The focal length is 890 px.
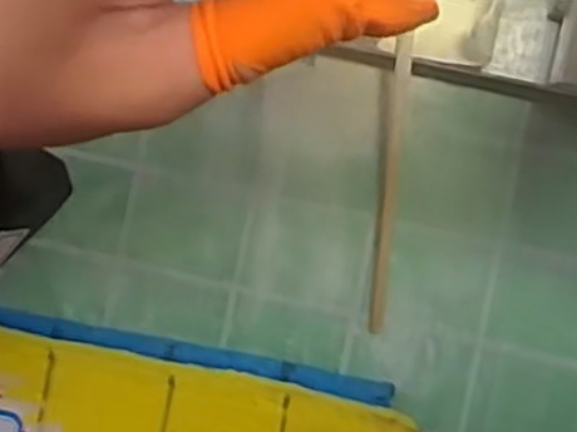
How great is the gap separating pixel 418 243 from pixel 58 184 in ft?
0.46

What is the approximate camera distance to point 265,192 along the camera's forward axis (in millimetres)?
357

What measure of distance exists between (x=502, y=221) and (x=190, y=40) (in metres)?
0.20

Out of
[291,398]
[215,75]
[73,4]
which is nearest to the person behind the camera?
[73,4]

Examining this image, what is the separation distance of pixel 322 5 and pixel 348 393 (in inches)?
7.69

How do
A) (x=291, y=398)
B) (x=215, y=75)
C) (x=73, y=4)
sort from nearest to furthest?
1. (x=73, y=4)
2. (x=215, y=75)
3. (x=291, y=398)

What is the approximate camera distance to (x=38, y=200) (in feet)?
0.98

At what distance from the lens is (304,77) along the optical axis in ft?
1.15

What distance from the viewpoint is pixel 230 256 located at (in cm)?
35.7

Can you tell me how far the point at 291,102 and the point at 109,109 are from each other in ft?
0.54

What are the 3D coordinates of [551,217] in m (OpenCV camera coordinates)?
(0.097, -0.001, 0.356)

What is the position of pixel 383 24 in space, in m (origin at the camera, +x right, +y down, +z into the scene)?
(0.020, -0.041, 0.191)

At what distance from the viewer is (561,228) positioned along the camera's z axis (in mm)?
356

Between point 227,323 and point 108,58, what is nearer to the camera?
point 108,58

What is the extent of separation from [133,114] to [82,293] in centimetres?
17.9

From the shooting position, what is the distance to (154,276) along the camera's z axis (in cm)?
35.6

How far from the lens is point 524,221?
356 mm

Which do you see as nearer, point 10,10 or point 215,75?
point 10,10

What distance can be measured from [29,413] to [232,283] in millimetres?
91

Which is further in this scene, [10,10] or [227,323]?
[227,323]

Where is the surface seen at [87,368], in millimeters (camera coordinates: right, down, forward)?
(-74, 56, 331)

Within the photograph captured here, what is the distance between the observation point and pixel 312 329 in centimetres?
36.0

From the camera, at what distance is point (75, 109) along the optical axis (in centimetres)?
19.4
